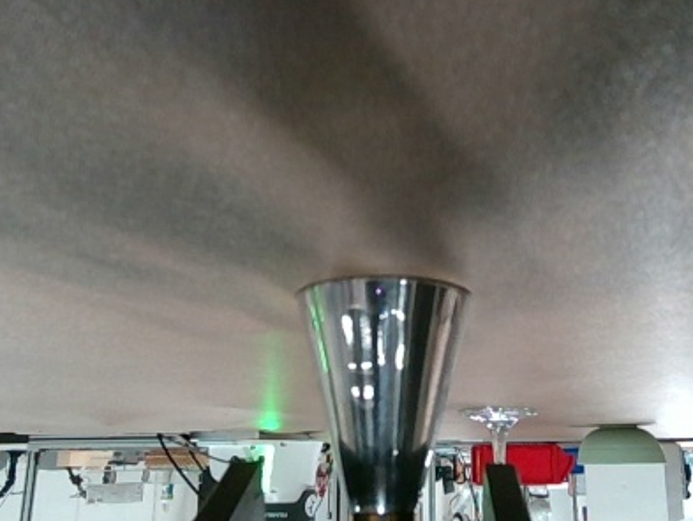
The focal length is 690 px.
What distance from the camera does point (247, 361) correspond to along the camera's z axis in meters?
0.267

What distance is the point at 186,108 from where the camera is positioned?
7.4 cm

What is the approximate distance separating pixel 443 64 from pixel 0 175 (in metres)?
0.061

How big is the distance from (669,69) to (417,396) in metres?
0.100

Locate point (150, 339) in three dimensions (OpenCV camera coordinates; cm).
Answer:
(-6.1, 2.5, 22.0)

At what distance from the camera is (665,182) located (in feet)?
0.297

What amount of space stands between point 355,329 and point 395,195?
0.056 m

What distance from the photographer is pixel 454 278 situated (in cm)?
14.3

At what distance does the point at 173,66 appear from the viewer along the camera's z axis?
0.216 ft

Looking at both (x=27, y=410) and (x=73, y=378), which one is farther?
(x=27, y=410)

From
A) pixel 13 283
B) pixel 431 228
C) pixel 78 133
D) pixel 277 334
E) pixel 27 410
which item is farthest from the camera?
pixel 27 410

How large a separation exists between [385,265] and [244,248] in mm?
28

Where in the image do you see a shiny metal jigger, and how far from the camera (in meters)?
(381, 364), 0.147 meters

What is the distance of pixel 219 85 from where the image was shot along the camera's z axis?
0.228ft

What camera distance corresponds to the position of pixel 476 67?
0.212 feet

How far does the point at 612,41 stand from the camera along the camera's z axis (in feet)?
0.195

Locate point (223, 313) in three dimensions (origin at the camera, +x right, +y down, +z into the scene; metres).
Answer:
(-0.031, 0.014, 0.179)

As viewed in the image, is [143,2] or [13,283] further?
[13,283]
